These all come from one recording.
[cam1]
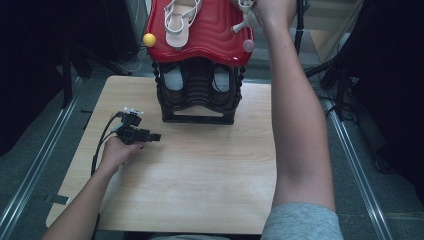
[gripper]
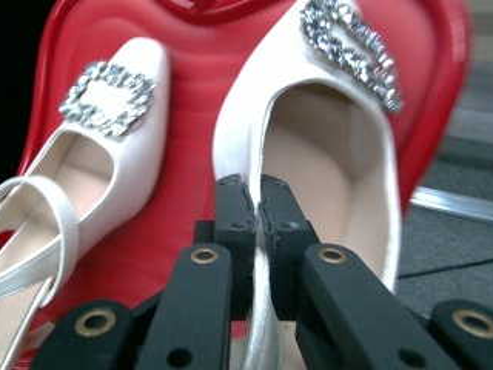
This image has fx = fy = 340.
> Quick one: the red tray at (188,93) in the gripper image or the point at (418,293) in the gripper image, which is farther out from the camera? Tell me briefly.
The point at (418,293) in the gripper image is further.
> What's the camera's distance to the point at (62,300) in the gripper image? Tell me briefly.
About 9.1 in from the camera.
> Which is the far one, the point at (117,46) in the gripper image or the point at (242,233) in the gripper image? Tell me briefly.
The point at (117,46) in the gripper image is further away.
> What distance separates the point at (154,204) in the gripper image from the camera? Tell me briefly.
Maybe 8.4 in.
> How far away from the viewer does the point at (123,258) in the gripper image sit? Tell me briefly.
8.5 in from the camera.
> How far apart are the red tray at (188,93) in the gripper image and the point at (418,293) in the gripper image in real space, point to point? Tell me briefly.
Best guess: 45.4 in.
